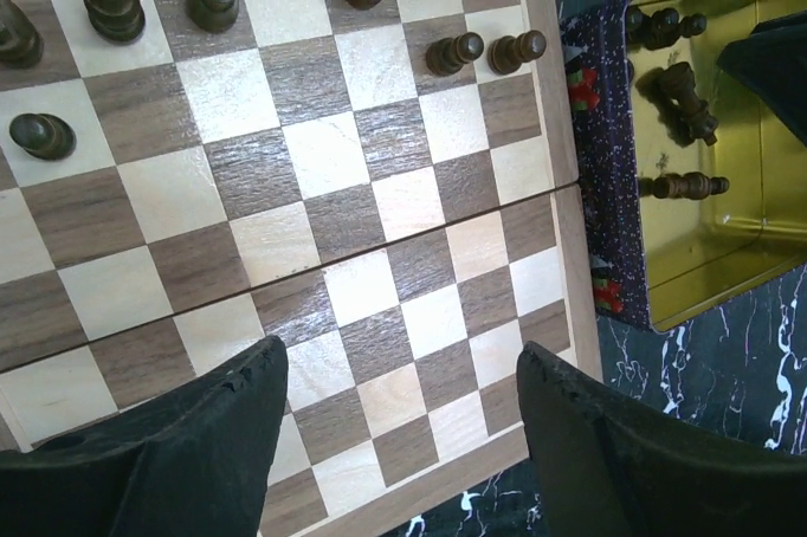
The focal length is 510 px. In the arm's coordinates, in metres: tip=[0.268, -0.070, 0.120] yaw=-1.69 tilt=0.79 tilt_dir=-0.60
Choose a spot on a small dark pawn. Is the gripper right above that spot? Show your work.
Small dark pawn: pixel (520, 50)
Spot straight below the gripper: (323, 295)
Gap right in the picture ≈ 0.080 m
Gap up in the picture ≈ 0.102 m
Picture right, in the arm's axes = (cos(yaw), sin(yaw)) = (cos(-1.69), sin(-1.69)) = (-0.119, -0.993)
Picture up, in the arm's axes = (-sin(yaw), cos(yaw)) = (0.993, -0.119)
Move = gap right · picture right + gap up · picture up = 0.080 · (-0.119, -0.993) + 0.102 · (0.993, -0.119) = (0.092, -0.092) m
New position = tip + move = (0.268, -0.070) + (0.092, -0.092) = (0.360, -0.162) m
Distance to move = √(0.092² + (-0.092)²) = 0.130 m
Lined up (within 0.02 m)? 0.130 ≥ 0.02, so no
